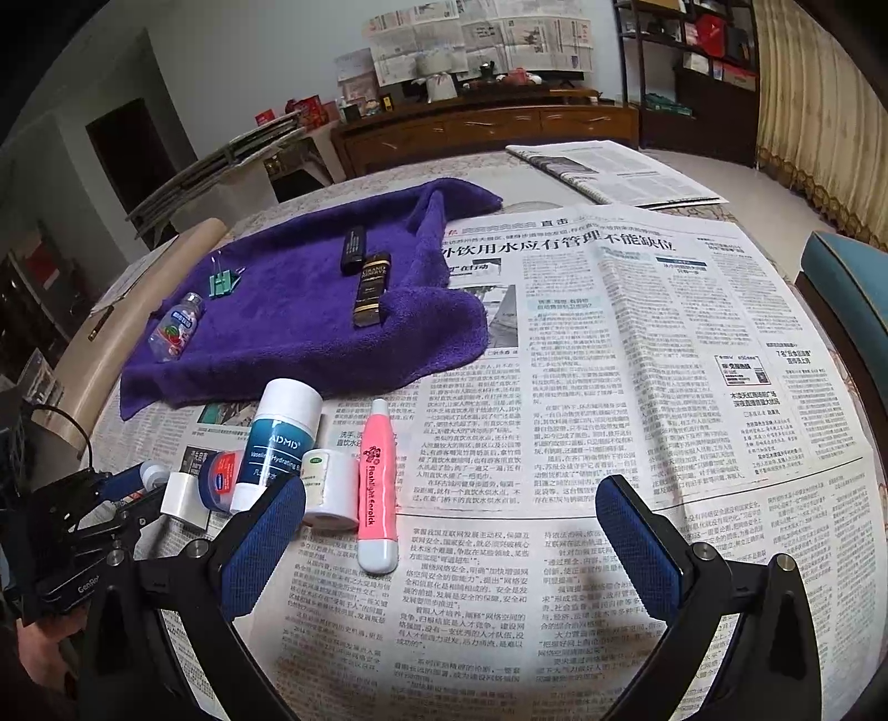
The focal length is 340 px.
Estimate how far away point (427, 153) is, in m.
1.723
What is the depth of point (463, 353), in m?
0.193
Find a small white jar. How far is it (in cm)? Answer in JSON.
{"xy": [332, 488], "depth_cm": 13.6}
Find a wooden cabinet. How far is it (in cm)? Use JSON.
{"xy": [488, 133], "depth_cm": 158.7}
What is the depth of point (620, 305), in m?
0.195
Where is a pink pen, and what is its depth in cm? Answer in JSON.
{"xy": [377, 488], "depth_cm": 14.6}
